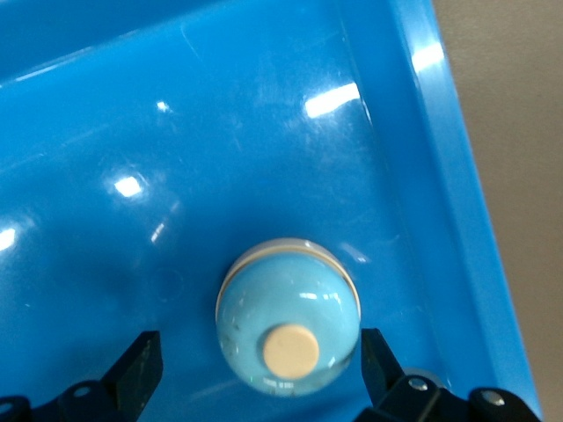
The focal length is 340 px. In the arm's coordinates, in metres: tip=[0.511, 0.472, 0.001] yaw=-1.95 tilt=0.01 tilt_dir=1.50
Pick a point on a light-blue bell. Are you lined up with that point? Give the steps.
Light-blue bell: pixel (288, 329)
Spot straight below the gripper: (261, 336)
Offset right in the picture: about 0.013 m
Offset up in the picture: about 0.021 m
Picture right, in the arm's axes = (cos(yaw), sin(yaw)) = (cos(-1.95), sin(-1.95)) = (-0.370, -0.929)
Picture up, in the arm's axes = (-sin(yaw), cos(yaw)) = (0.929, -0.370)
Move = offset right * picture right + offset up * picture up = 0.013 * (-0.370, -0.929) + 0.021 * (0.929, -0.370) = (0.015, -0.020) m
New position = tip + move = (0.511, 0.472) + (0.015, -0.020) = (0.526, 0.452) m
Distance to move = sqrt(0.015^2 + (-0.020)^2) = 0.025 m
Lined up (within 0.02 m)? 0.025 >= 0.02, so no
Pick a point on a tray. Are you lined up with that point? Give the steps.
Tray: pixel (221, 132)
Spot straight below the gripper: (261, 336)
Offset right in the picture: about -0.017 m
Offset up in the picture: about 0.096 m
Picture right, in the arm's axes = (cos(yaw), sin(yaw)) = (cos(-1.95), sin(-1.95)) = (-0.370, -0.929)
Picture up, in the arm's axes = (-sin(yaw), cos(yaw)) = (0.929, -0.370)
Move = offset right * picture right + offset up * picture up = -0.017 * (-0.370, -0.929) + 0.096 * (0.929, -0.370) = (0.095, -0.020) m
New position = tip + move = (0.511, 0.472) + (0.095, -0.020) = (0.606, 0.452) m
Distance to move = sqrt(0.095^2 + (-0.020)^2) = 0.097 m
Lined up (within 0.02 m)? 0.097 >= 0.02, so no
